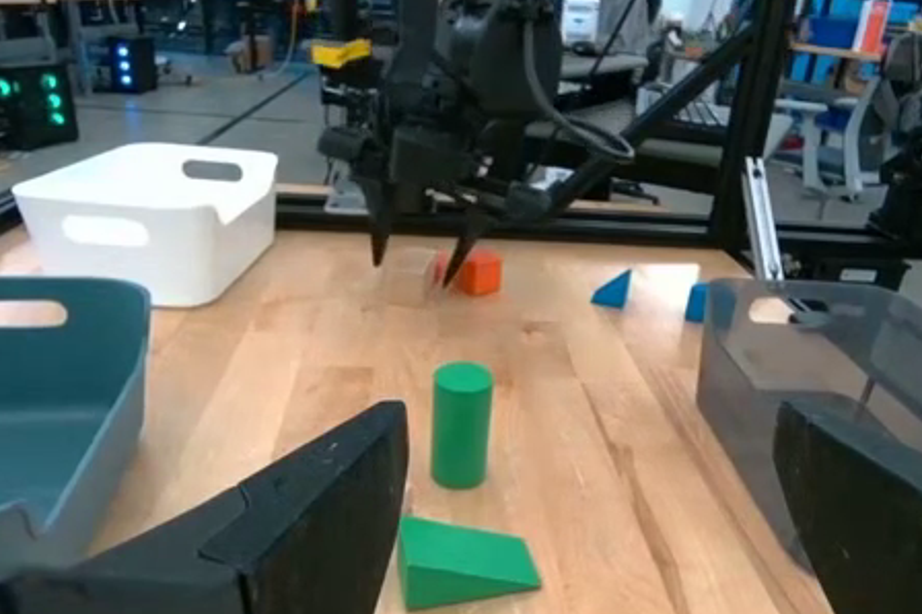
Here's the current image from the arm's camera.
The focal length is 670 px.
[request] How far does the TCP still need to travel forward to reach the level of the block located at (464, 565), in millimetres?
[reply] 130 millimetres
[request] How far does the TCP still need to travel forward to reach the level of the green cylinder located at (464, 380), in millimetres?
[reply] 203 millimetres
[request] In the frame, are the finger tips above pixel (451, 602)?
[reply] Yes
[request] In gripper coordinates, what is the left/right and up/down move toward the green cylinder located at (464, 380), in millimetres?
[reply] Left 41 millimetres; down 82 millimetres
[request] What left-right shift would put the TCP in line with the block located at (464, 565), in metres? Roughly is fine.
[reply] Left 0.04 metres
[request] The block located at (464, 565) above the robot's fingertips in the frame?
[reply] No
